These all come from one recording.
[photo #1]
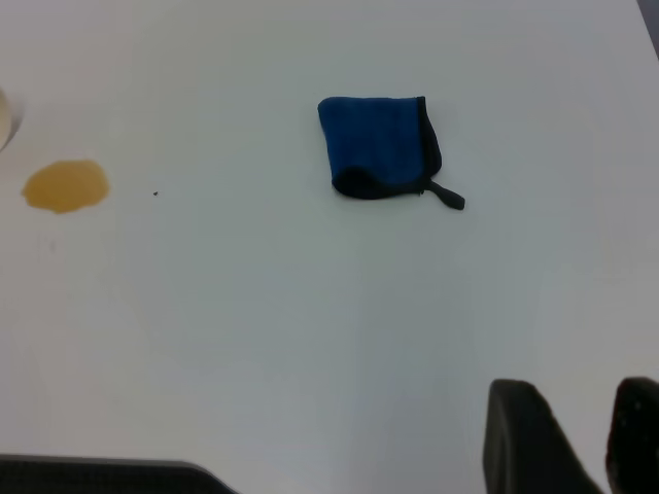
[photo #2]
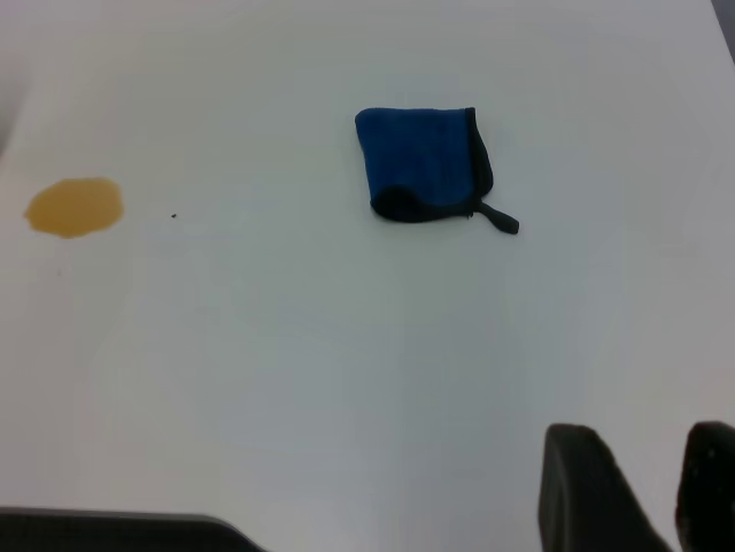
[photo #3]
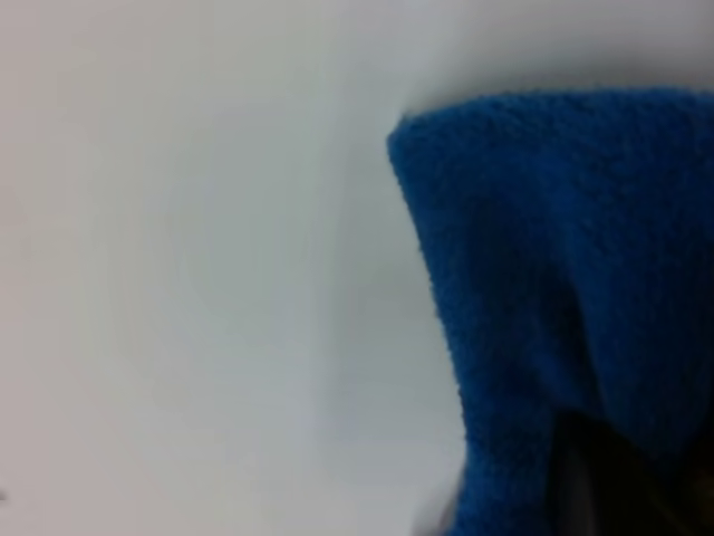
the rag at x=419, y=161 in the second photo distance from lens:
24in
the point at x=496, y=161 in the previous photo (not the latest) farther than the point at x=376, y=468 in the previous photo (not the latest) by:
6in
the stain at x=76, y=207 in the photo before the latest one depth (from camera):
24in
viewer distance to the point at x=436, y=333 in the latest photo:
5in
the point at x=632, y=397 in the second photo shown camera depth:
20in
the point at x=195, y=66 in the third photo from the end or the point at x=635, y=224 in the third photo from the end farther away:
the point at x=195, y=66 in the third photo from the end
